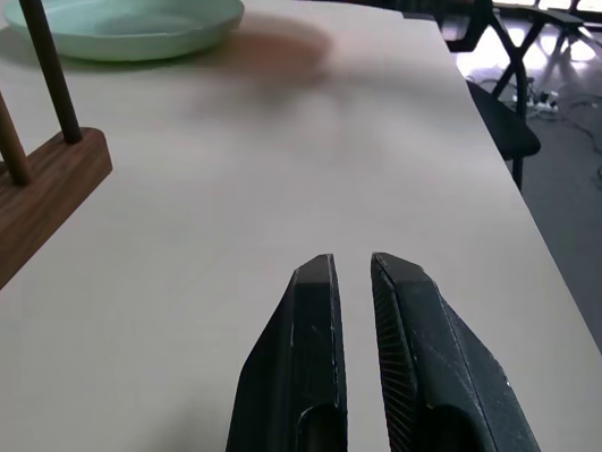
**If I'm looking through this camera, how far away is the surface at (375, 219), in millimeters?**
211 mm

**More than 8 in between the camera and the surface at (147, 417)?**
no

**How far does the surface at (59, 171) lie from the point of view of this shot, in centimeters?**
19.3 cm

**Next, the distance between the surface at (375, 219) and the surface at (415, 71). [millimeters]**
222 mm

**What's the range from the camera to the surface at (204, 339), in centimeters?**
15.0 cm

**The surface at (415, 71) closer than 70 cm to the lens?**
yes

